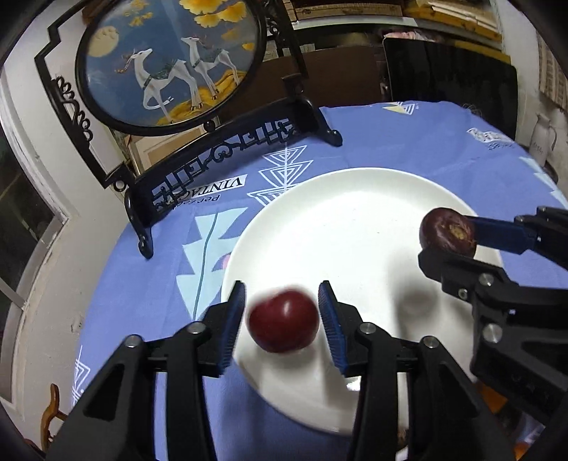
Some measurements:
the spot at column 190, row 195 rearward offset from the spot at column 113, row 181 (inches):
4.2
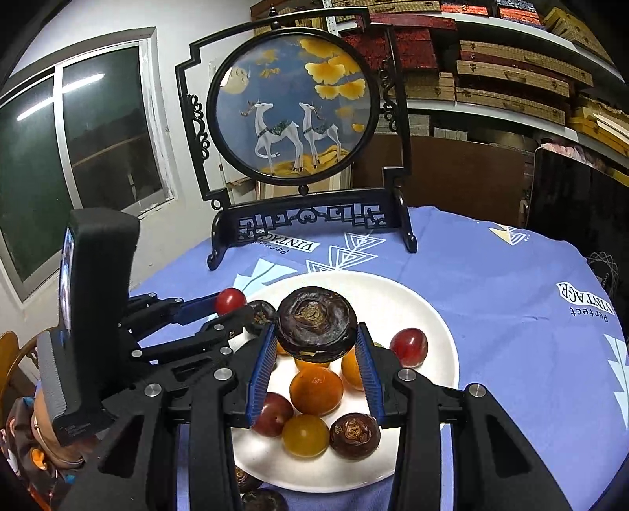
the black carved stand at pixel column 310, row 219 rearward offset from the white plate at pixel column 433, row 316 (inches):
9.2
